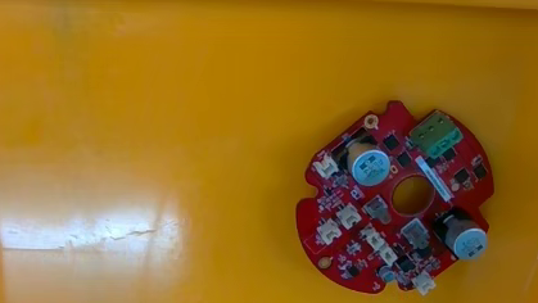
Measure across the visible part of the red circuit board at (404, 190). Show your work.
Physical span ~ 9.1 cm
Endpoints: (319, 271), (467, 130)
Apparent span = sqrt((467 - 319)**2 + (271 - 130)**2) = 204 px
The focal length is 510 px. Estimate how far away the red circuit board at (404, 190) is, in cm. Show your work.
Distance from the camera = focal length * physical span / apparent span = 510 * 9.1 / 204 = 22.8 cm
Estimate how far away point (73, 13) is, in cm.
19.6
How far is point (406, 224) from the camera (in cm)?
22.8
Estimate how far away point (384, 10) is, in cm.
19.7
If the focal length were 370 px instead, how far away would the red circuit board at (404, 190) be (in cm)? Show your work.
Distance from the camera = focal length * physical span / apparent span = 370 * 9.1 / 204 = 16.5 cm
